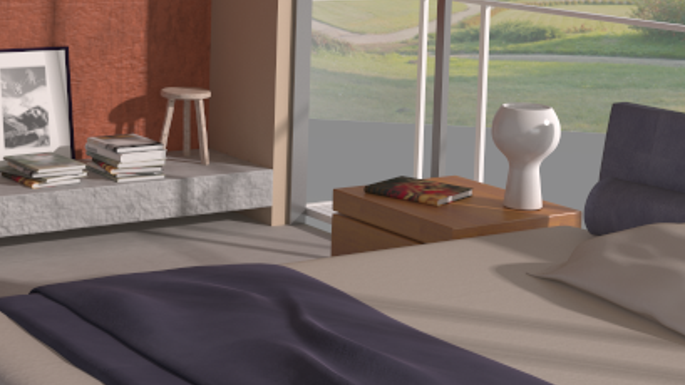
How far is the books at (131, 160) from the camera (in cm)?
679.6
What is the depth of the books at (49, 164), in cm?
662.1
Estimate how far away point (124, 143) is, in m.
6.784
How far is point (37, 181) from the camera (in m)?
6.607
